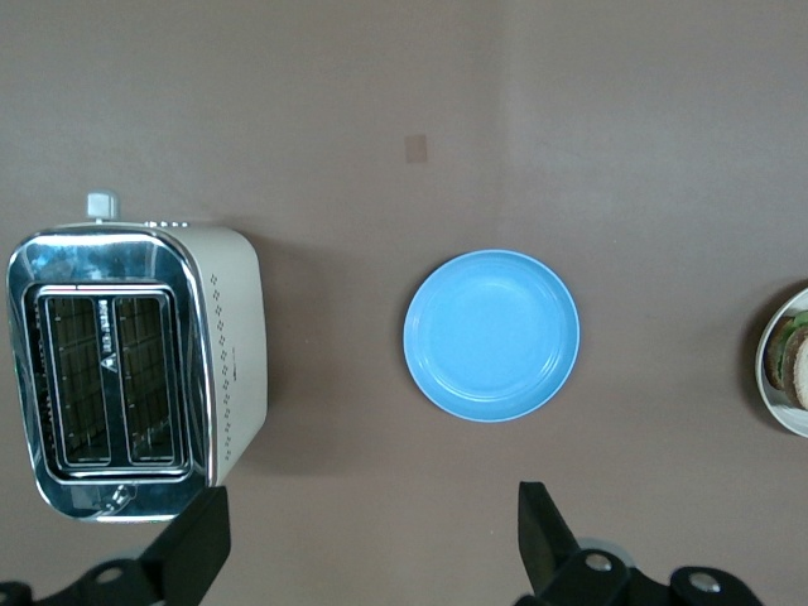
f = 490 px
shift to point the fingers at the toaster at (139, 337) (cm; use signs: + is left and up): 21.0, 1.7
